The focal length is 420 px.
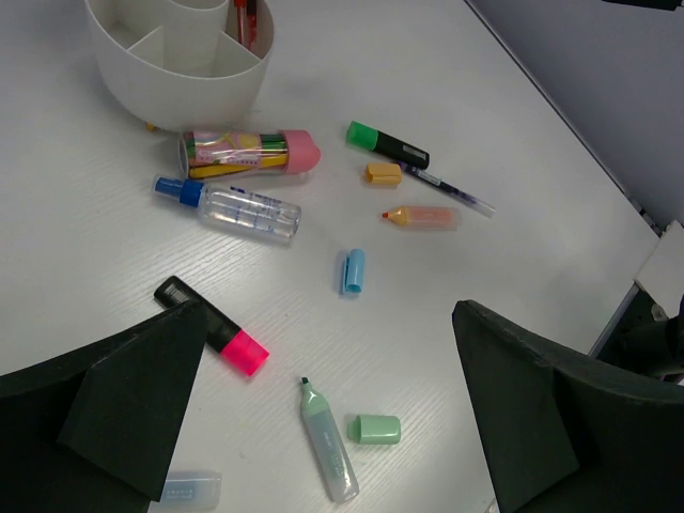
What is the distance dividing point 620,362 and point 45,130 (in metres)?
0.660

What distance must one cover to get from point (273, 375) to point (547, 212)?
17.11 inches

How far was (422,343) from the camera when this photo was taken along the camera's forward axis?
42.3 centimetres

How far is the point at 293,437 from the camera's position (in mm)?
344

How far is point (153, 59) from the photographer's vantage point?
1.112 ft

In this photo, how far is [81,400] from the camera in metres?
0.082

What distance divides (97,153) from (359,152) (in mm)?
263

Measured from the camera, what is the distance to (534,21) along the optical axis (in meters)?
0.678

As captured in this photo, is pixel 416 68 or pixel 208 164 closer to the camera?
pixel 208 164

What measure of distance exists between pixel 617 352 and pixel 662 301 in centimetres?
14.8

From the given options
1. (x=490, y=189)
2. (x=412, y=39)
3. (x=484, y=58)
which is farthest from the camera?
(x=484, y=58)

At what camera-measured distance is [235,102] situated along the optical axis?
0.366 m

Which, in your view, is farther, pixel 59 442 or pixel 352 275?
pixel 352 275

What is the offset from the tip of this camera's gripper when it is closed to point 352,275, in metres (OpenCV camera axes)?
(0.013, -0.004, 0.251)

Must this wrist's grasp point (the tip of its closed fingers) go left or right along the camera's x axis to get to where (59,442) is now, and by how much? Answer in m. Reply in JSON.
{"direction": "left", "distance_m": 0.046}

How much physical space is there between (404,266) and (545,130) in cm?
37.4

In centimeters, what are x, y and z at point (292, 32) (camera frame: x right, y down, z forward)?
(-6.4, -28.0, 50.6)

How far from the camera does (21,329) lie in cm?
29.8

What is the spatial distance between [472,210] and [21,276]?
45.7 cm

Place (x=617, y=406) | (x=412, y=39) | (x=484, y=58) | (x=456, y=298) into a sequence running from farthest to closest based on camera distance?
(x=484, y=58) → (x=412, y=39) → (x=456, y=298) → (x=617, y=406)

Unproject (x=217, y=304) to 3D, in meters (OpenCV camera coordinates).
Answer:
(-0.109, 0.036, 0.358)

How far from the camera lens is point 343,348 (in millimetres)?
388

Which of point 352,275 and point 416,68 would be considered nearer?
point 352,275

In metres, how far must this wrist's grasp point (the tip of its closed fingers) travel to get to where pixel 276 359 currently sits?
0.229

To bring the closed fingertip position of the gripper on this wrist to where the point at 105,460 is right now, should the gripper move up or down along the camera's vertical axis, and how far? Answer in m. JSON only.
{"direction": "down", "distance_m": 0.027}

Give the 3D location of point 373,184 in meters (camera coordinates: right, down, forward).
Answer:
(0.032, -0.088, 0.470)

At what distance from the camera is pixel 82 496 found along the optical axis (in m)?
0.083
